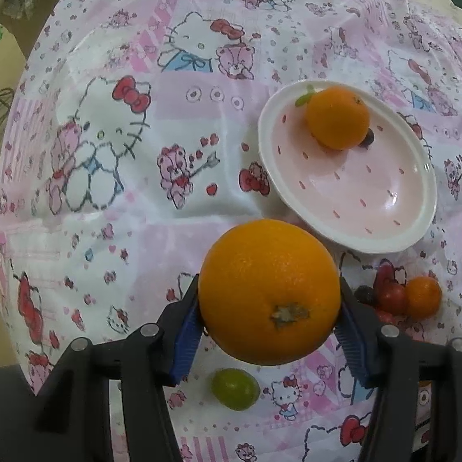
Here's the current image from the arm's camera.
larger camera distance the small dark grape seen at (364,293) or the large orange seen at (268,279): the small dark grape
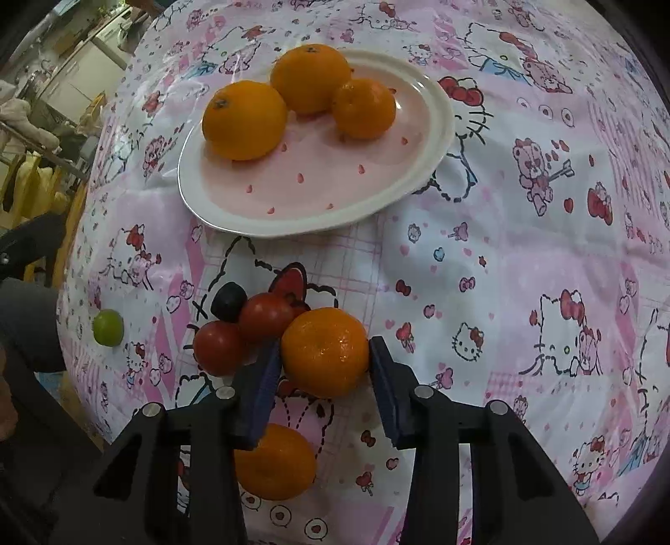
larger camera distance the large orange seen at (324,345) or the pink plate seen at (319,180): the pink plate
